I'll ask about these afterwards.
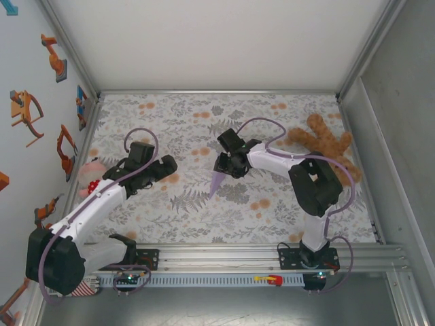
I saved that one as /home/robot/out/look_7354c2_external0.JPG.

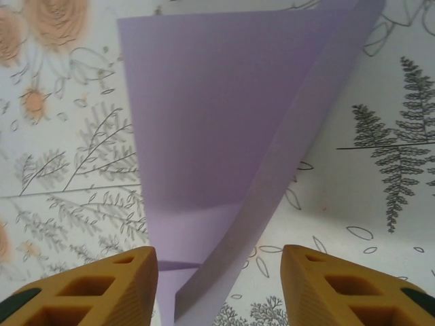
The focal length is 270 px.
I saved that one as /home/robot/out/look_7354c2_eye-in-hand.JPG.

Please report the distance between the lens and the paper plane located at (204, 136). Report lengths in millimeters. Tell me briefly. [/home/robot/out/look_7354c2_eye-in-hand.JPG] It's roughly 115mm from the lens.
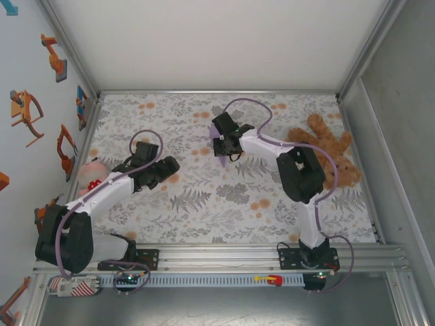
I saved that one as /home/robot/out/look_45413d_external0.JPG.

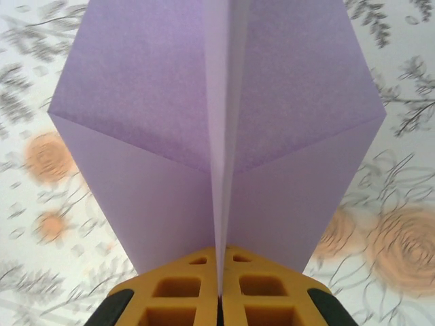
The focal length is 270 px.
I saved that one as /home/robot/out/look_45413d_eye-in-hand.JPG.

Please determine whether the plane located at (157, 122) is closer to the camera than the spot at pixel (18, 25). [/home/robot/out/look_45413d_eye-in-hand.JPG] yes
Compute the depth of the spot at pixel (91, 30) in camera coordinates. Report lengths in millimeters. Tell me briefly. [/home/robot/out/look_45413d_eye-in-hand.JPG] Maybe 78mm.
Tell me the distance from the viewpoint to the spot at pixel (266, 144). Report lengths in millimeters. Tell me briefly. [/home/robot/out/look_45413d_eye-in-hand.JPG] Estimated at 82mm.
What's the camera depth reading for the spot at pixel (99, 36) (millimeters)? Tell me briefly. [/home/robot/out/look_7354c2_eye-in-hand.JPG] The depth is 121mm.
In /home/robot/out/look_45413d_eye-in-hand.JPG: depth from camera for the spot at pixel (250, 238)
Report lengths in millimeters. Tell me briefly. I'd say 91mm.
